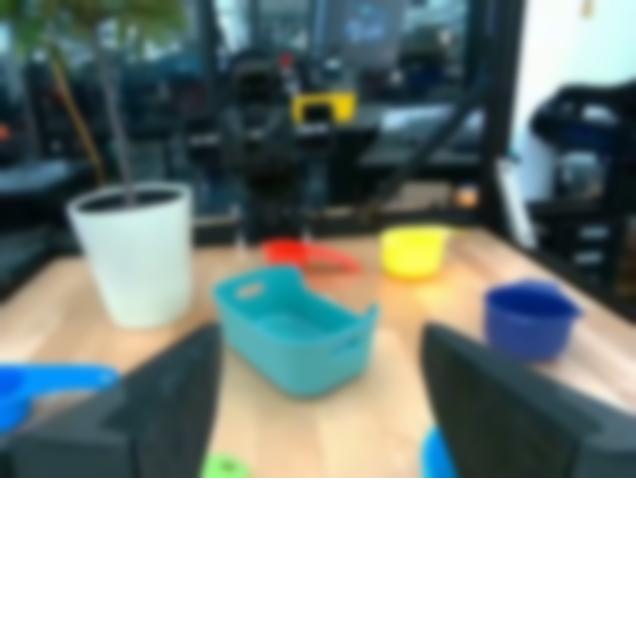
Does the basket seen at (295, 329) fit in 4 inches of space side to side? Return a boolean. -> False
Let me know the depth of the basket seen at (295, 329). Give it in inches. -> 19.3 inches
